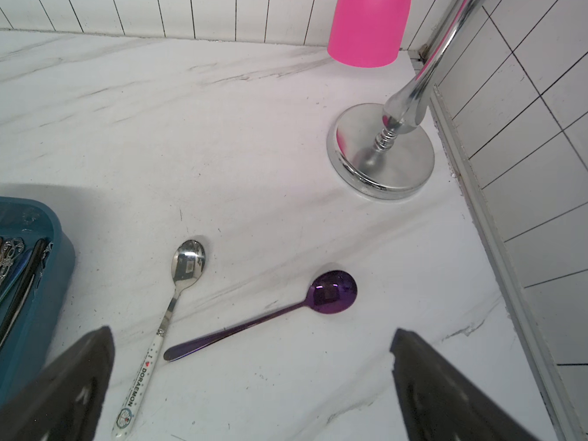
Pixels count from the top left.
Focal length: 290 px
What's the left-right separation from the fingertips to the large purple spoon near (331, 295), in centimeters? right 8.3cm
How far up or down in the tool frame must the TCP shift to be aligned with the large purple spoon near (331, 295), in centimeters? down 15.1cm
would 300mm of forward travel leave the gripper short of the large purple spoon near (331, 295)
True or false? false
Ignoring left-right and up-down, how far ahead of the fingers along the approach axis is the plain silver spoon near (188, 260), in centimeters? approximately 18.6cm
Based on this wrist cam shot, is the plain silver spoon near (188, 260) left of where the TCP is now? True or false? true
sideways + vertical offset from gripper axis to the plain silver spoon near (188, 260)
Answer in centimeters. left 7.0cm / down 12.8cm
